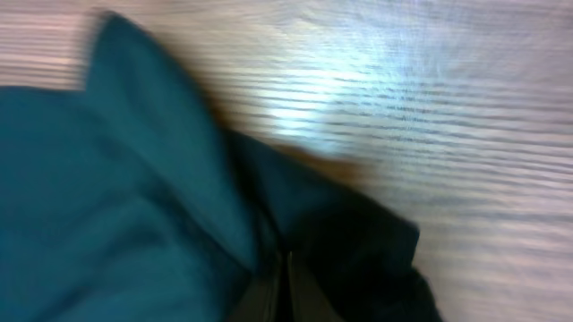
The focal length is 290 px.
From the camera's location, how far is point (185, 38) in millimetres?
165

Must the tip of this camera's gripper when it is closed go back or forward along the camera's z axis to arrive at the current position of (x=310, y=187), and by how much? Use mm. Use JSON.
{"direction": "forward", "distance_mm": 56}

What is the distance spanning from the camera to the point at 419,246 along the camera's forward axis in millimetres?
148

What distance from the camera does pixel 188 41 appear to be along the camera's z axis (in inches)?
6.48

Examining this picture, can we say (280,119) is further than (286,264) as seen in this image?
Yes

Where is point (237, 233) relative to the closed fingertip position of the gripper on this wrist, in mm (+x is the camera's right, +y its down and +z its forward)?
(-24, 5, 59)

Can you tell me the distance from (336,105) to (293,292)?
10.6 cm

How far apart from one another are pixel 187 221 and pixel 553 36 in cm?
20.1

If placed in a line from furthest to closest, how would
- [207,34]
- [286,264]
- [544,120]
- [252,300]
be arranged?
1. [207,34]
2. [544,120]
3. [286,264]
4. [252,300]

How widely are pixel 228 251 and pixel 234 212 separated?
25 millimetres

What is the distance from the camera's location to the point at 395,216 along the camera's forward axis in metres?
0.149

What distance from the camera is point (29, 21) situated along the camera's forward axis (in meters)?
0.186

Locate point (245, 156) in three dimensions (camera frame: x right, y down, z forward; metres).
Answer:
(-0.020, -0.001, 0.157)

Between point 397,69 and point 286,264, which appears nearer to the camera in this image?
point 286,264

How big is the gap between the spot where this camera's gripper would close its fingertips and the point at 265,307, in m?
0.036

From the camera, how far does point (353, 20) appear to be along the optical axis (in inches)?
5.71

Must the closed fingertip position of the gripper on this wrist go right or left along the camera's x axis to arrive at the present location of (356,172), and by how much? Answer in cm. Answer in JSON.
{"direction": "right", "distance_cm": 3.8}

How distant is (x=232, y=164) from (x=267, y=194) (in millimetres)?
25

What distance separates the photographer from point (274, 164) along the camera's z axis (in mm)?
154

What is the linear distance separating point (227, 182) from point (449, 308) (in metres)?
0.131

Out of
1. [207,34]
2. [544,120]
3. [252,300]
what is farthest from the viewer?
[207,34]

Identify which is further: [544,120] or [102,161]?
[102,161]

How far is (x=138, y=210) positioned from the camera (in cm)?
17.7

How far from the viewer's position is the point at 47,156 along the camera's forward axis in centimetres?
19.2

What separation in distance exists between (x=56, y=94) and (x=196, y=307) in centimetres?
16.1

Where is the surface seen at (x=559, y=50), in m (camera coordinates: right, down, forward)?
(0.122, -0.048, 0.128)

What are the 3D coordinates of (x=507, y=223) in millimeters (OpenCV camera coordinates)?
(108, 31, 138)
